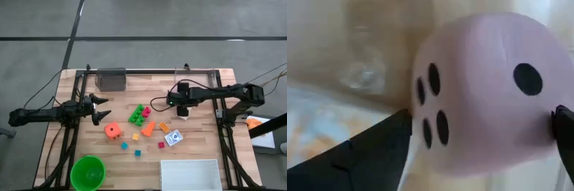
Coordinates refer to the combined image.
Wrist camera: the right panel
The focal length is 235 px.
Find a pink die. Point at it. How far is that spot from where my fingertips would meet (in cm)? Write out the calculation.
Where the fingertips would meet: pixel (486, 120), depth ≈ 10.9 cm
Pink die: pixel (494, 90), depth ≈ 9.6 cm
Forward = object depth − fingertip depth = 9.6 − 10.9 = -1.3 cm
Right of the fingertips ≈ 0.2 cm
Down from the fingertips ≈ -1.5 cm
Total distance = √(forward² + right² + down²) = √((-1.3)² + 0.2² + (-1.5)²) = 2.0 cm
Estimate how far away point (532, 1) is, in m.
0.21
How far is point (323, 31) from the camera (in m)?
0.14
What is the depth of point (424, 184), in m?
0.20
